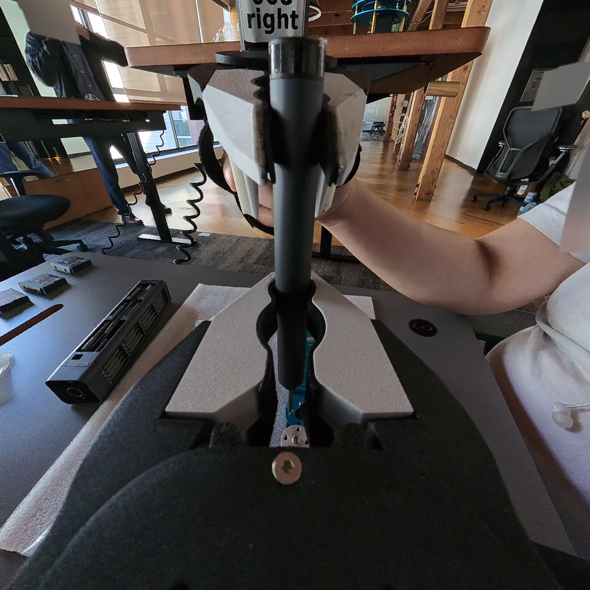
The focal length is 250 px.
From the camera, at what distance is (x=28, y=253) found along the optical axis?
4.308 feet

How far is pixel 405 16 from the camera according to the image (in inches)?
20.02

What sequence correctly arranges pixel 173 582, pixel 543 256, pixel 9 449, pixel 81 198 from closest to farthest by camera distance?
pixel 173 582 → pixel 9 449 → pixel 543 256 → pixel 81 198

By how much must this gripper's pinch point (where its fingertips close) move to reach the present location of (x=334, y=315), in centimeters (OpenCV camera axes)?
(1.6, 2.2, -5.5)

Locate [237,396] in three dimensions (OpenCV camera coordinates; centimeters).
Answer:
(-1.6, 2.8, 6.8)

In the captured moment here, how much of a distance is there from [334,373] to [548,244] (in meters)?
0.336

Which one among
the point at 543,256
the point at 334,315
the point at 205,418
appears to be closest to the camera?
the point at 205,418

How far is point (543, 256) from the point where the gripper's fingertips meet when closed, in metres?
0.298

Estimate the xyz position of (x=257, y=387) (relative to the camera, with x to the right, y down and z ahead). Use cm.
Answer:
(-1.1, 2.6, 7.0)

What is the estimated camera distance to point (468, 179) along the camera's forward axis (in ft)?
14.463

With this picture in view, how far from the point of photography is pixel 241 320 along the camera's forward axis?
95 millimetres

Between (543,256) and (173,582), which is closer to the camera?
(173,582)

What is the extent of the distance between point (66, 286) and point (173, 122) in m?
5.636

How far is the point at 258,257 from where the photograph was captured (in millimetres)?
2017

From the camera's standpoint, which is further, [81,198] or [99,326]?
[81,198]

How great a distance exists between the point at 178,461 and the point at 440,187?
480.3 cm

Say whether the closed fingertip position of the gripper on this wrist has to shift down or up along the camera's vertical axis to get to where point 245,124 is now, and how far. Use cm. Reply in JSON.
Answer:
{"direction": "up", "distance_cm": 3.9}

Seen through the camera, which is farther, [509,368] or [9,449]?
[509,368]

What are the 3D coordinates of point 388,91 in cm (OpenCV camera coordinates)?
(24.9, -53.9, 65.6)

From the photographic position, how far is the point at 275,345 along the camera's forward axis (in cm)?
29.8

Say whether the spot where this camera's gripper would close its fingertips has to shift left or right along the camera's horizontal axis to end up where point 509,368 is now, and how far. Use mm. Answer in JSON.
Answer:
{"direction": "right", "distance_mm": 250}

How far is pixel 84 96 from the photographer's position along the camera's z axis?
1251mm

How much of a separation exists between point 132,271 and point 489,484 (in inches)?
21.07

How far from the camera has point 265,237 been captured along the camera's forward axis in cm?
231.8

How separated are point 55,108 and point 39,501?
1450 millimetres

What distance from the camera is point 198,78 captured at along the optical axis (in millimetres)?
111
